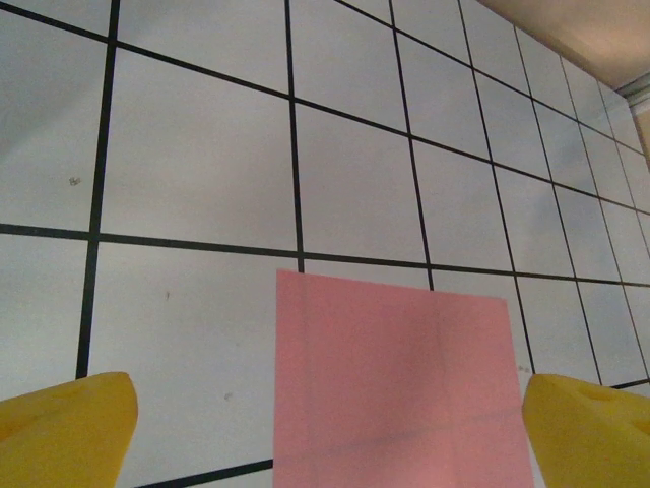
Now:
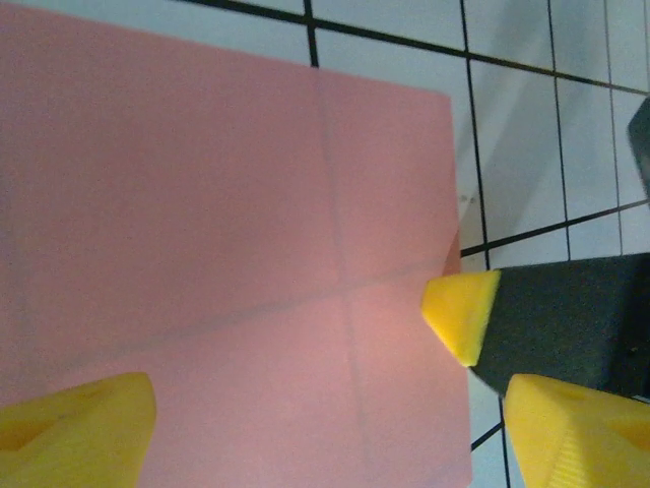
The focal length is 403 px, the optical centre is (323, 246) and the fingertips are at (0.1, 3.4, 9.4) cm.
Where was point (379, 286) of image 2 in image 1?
[471, 426]
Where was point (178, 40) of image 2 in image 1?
[363, 282]
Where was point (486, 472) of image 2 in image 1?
out of view
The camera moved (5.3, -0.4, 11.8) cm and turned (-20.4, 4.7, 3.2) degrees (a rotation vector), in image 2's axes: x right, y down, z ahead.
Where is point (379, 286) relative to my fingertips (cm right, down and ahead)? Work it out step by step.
In image 1: (471, 426)
Lens distortion: small
Corrected for the turn = (471, 426) rotated by (20.4, -4.7, -3.2) degrees = (429, 263)
Parallax in x = 429 - 379 = 50 px
Pixels from centre = 429 - 323 = 106 px
Depth = (focal length · move right - pixels from centre · move ahead) / parallax = (403 · 5.3 - 106 · 11.8) / 50 = (2135.9 - 1250.8) / 50 = 885.1 / 50 = 17.7 cm
Right of the camera = (x - centre x) · depth / focal length = (379 - 323) · 17.7 / 403 = 2.5 cm
Down from the camera = (y - centre y) · depth / focal length = (286 - 246) · 17.7 / 403 = 1.8 cm
Offset = (right, down, depth) - fingertips = (2.5, 1.8, 17.7) - (0.1, 3.4, 9.4) = (2.4, -1.6, 8.3) cm
Between the fingers? no
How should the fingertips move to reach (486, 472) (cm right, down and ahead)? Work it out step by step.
In image 1: out of view, so can't triangulate
Depth ≈ 21.5 cm
Right of the camera ≈ 8.9 cm
Down from the camera ≈ 12.2 cm
Offset = (right, down, depth) - fingertips = (8.9, 12.2, 21.5) - (0.1, 3.4, 9.4) = (8.8, 8.8, 12.1) cm
Between the fingers? no
